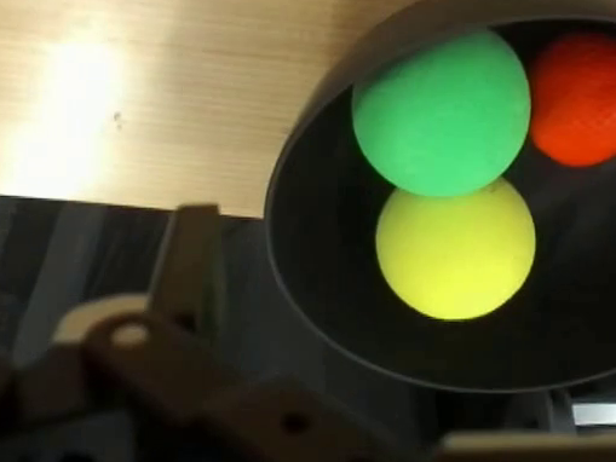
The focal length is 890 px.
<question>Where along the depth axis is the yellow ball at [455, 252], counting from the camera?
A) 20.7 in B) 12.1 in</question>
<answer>B</answer>
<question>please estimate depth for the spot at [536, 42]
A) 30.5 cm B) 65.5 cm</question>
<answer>A</answer>
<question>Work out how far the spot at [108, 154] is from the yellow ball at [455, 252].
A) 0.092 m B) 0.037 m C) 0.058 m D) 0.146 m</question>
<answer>D</answer>
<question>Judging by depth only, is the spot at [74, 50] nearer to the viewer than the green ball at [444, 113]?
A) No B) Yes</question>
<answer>A</answer>
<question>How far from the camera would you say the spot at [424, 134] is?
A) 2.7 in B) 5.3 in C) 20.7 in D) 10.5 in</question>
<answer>D</answer>
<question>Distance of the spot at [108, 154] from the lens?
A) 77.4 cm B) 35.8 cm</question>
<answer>B</answer>
